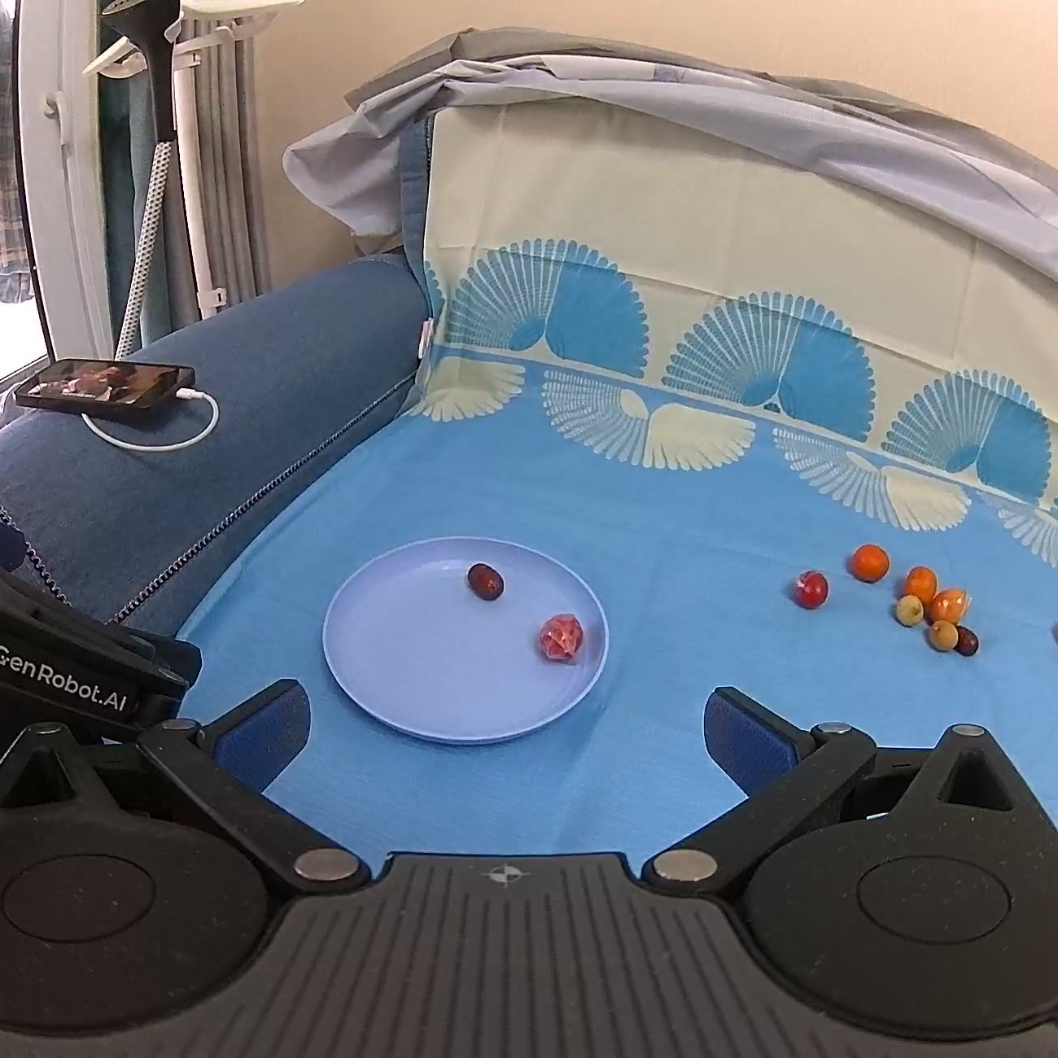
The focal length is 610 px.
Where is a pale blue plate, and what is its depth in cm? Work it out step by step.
Location: (391, 668)
Edges: (322, 640), (608, 640)
Span in pixels = 608 - 322 = 286 px
Real span ≈ 19.5 cm
Depth = focal length × real span / span in pixels = 610 × 19.5 / 286 = 41.6 cm
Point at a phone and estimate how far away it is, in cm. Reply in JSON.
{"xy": [107, 383], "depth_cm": 39.2}
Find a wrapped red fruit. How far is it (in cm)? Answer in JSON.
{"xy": [562, 637], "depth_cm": 40.6}
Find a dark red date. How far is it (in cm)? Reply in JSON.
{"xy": [487, 581], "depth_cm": 46.1}
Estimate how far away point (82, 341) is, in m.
0.933
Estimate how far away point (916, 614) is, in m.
0.439
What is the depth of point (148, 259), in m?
0.684
